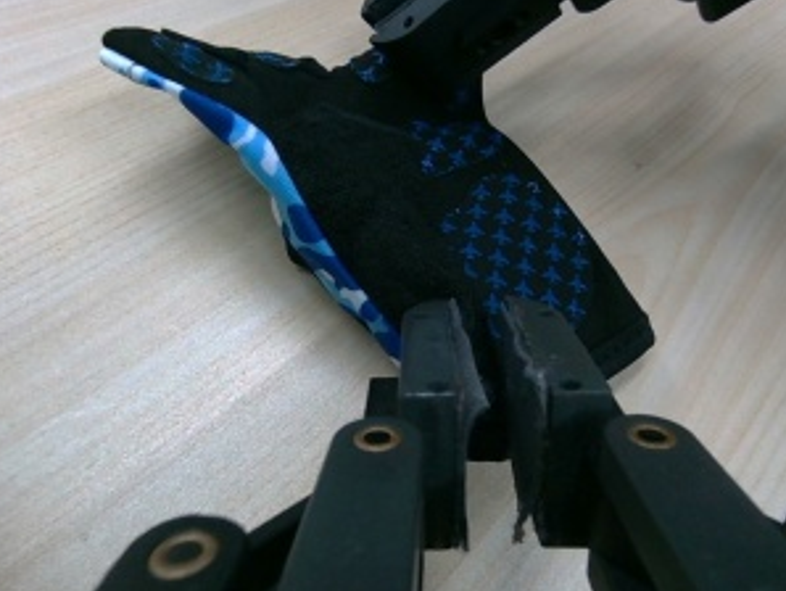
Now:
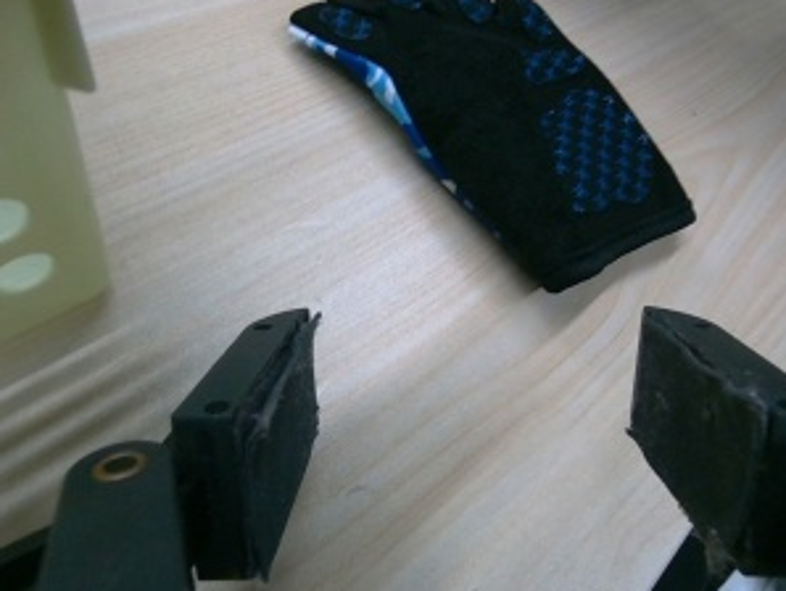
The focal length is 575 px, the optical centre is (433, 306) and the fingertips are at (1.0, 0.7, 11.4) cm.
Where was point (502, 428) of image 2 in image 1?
out of view
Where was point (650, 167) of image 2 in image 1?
[588, 277]
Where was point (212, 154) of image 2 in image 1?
out of view
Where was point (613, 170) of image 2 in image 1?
[539, 289]
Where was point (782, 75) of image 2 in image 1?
[741, 104]
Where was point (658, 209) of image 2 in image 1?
[600, 340]
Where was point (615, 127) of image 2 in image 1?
[542, 226]
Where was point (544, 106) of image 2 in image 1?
[448, 205]
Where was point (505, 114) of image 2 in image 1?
[405, 213]
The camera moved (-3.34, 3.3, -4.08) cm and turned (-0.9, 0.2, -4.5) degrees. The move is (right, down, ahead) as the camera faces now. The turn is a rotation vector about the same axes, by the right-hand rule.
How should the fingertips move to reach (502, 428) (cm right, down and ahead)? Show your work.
Match in image 1: out of view, so can't triangulate
Depth ~ 13.4 cm
Right of the camera = (x - centre x) * depth / focal length = (502 - 433) * 13.4 / 575 = 1.6 cm
Down from the camera = (y - centre y) * depth / focal length = (428 - 306) * 13.4 / 575 = 2.8 cm
Offset = (right, down, depth) - fingertips = (1.6, 2.8, 13.4) - (1.0, 0.7, 11.4) = (0.6, 2.1, 2.0) cm
Would the fingertips close on that exact spot? no
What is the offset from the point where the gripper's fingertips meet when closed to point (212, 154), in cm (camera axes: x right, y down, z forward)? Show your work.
Match in image 1: out of view, so can't triangulate
Depth ~ 14.4 cm
Right of the camera = (x - centre x) * depth / focal length = (212 - 433) * 14.4 / 575 = -5.5 cm
Down from the camera = (y - centre y) * depth / focal length = (154 - 306) * 14.4 / 575 = -3.8 cm
Offset = (right, down, depth) - fingertips = (-5.5, -3.8, 14.4) - (1.0, 0.7, 11.4) = (-6.5, -4.5, 3.0) cm
Would the fingertips close on that exact spot? no
